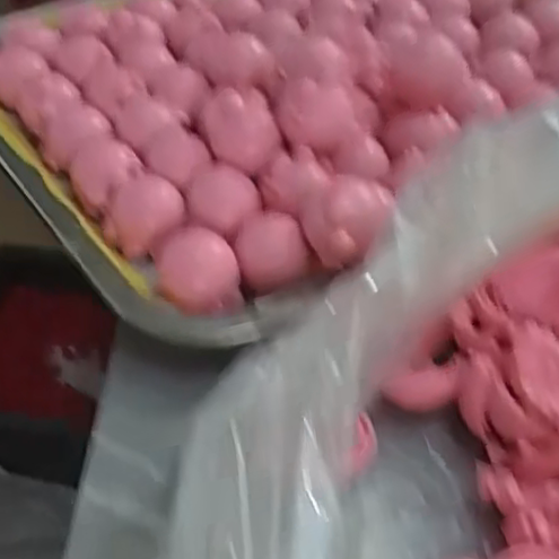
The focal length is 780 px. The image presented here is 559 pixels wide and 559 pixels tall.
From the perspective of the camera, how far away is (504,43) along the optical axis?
40.6 cm

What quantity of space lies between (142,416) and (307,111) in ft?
0.451

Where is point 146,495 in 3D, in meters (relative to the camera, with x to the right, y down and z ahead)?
(-0.041, 0.066, 0.234)

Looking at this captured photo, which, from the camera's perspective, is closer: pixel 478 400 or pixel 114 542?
pixel 114 542

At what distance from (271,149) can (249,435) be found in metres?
0.133

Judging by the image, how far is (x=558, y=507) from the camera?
8.58 inches

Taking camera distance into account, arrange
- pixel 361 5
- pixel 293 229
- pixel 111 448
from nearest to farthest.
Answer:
1. pixel 111 448
2. pixel 293 229
3. pixel 361 5

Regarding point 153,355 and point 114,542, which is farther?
point 153,355

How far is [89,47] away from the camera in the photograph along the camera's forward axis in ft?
1.240

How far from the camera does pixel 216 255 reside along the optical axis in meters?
0.291

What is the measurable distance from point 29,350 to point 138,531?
105.1 cm

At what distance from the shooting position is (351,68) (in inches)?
13.76

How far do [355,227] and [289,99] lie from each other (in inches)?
3.06

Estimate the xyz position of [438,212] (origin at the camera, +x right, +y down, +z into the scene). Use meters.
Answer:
(0.051, -0.021, 0.261)

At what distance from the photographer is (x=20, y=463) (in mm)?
913

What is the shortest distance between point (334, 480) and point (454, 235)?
0.087 metres

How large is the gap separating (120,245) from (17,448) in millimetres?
674

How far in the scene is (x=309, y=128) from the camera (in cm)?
32.0

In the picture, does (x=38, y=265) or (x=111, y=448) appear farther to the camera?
(x=38, y=265)

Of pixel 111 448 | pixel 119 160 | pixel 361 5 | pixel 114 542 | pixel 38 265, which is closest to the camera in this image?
pixel 114 542

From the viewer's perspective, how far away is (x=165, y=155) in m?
0.335

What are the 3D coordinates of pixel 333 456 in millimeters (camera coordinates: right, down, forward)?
(16, 52, 230)

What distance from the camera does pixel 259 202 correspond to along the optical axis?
0.307m
